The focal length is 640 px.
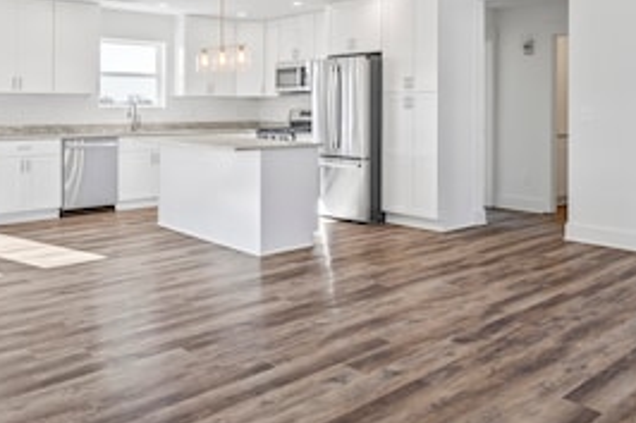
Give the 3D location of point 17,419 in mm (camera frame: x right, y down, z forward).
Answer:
(-1184, 792, 2795)

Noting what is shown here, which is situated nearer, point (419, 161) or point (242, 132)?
point (419, 161)

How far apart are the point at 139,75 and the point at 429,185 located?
446 centimetres

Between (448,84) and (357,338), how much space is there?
3.66 meters

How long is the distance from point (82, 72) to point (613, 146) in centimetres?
599

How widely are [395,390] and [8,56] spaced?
618cm

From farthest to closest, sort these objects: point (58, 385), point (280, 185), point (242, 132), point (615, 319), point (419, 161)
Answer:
point (242, 132)
point (419, 161)
point (280, 185)
point (615, 319)
point (58, 385)

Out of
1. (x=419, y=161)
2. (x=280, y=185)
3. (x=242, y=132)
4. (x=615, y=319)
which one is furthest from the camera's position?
(x=242, y=132)

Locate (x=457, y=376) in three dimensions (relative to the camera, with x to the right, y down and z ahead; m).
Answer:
(0.66, 0.74, 3.14)

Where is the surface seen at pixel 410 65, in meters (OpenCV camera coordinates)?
(0.98, -1.57, 6.59)

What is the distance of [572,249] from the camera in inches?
224

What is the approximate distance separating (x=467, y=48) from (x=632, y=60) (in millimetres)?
1751

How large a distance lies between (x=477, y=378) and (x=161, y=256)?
323cm

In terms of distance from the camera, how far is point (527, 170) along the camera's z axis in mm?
7780

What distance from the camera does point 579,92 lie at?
19.0 feet

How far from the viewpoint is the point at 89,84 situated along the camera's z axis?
7.79 metres

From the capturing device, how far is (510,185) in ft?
26.2

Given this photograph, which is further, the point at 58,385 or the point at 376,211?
the point at 376,211

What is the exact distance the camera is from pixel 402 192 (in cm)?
686

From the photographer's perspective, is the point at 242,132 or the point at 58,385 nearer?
the point at 58,385

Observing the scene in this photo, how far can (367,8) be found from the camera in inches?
274

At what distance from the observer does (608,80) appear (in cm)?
558

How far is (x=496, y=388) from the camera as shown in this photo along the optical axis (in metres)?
3.00
